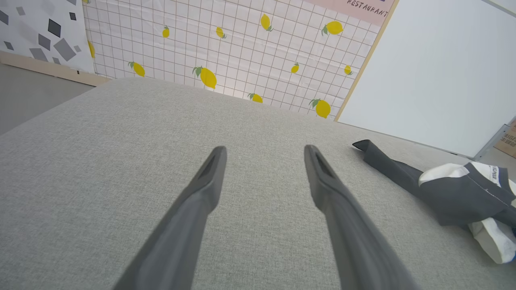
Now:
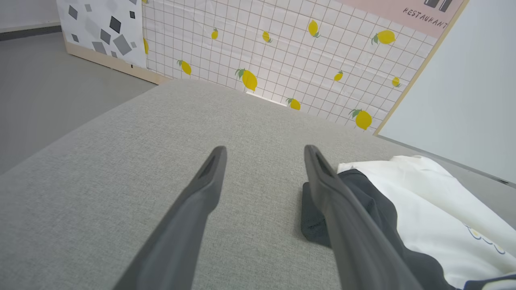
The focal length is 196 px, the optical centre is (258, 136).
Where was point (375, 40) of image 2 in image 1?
[324, 31]
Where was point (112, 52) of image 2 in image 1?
[54, 58]
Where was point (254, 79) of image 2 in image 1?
[213, 77]
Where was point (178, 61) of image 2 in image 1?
[129, 63]
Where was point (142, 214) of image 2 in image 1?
[69, 216]
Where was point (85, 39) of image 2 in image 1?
[21, 46]
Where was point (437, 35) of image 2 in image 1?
[379, 23]
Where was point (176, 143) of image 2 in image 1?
[114, 139]
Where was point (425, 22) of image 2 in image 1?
[367, 11]
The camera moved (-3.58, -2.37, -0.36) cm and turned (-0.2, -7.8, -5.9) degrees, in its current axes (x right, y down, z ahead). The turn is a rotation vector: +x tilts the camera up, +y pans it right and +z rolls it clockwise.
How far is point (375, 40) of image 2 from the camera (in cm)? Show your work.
Match in image 1: (324, 31)
Lens distortion: small
Corrected for the turn = (324, 31) rotated by (0.2, 7.8, 5.9) degrees = (367, 33)
Shift in x = 367 - 375 = -8 px, too small to triangulate
Estimated depth: about 75.8 cm
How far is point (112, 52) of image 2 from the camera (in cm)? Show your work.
Match in image 1: (54, 58)
Lens distortion: too large to triangulate
Estimated depth: about 101.5 cm
